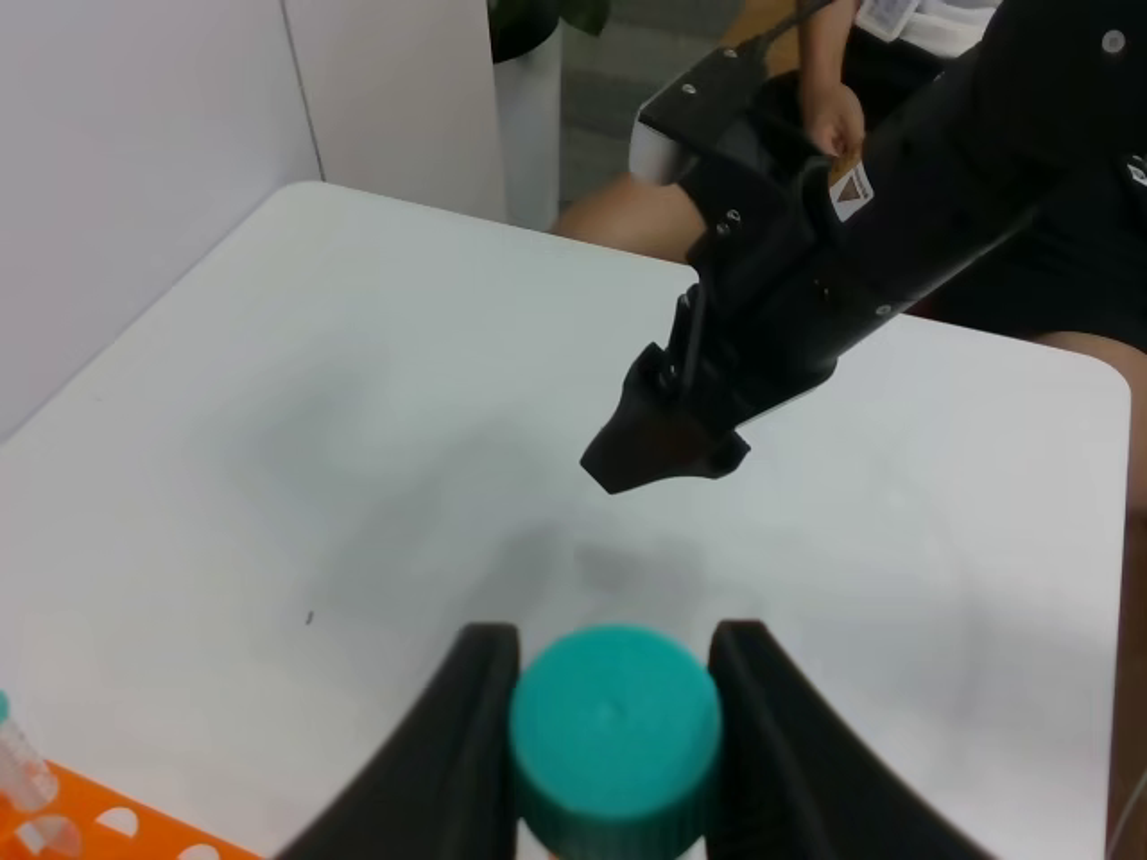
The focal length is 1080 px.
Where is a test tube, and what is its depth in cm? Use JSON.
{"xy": [29, 787], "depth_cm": 37.9}
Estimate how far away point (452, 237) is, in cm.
74.1
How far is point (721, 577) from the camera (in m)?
0.534
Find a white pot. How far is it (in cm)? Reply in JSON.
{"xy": [527, 81], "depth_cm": 123.7}
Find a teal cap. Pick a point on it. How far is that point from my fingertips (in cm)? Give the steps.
Where the fingertips would meet: pixel (614, 701), depth ≈ 12.4 cm
Teal cap: pixel (615, 712), depth ≈ 9.9 cm
Forward = object depth − fingertip depth = 9.9 − 12.4 = -2.5 cm
Right of the fingertips ≈ -0.1 cm
Down from the fingertips ≈ -0.5 cm
Total distance = √(forward² + right² + down²) = √((-2.5)² + (-0.1)² + (-0.5)²) = 2.6 cm
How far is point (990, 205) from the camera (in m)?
0.318
